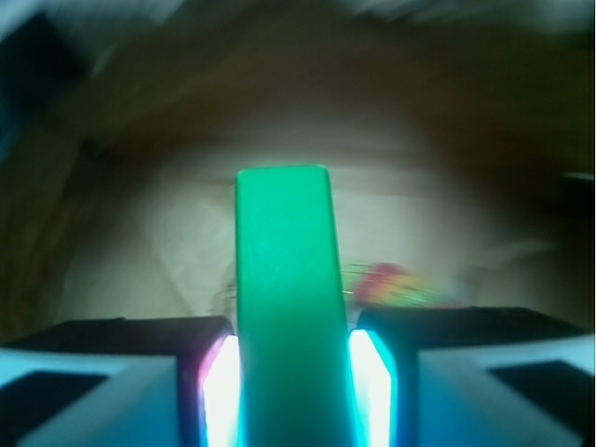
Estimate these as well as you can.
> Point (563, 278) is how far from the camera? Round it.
I'd estimate 5 inches.
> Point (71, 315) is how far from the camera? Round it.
I'd estimate 6 inches.
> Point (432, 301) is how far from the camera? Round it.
I'd estimate 5 inches.
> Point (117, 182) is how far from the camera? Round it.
I'd estimate 6 inches.
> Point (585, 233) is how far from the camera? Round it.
I'd estimate 5 inches.
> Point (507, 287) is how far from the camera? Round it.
I'd estimate 5 inches.
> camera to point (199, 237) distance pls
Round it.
Point (199, 237) sits about 6 inches away.
